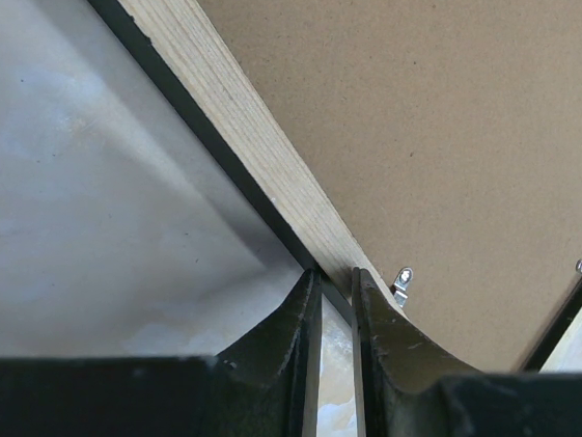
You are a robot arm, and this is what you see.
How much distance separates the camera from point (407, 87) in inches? I'd say 6.3in.
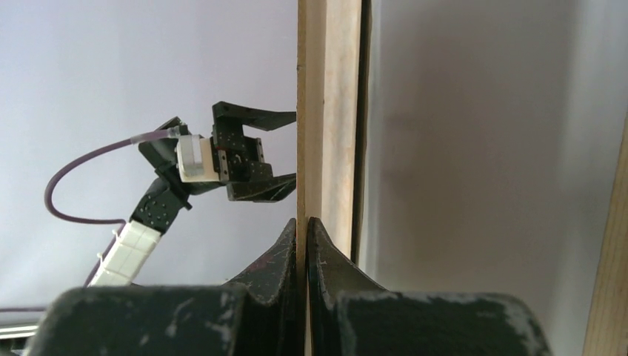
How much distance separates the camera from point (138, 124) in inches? I'd say 30.6in.
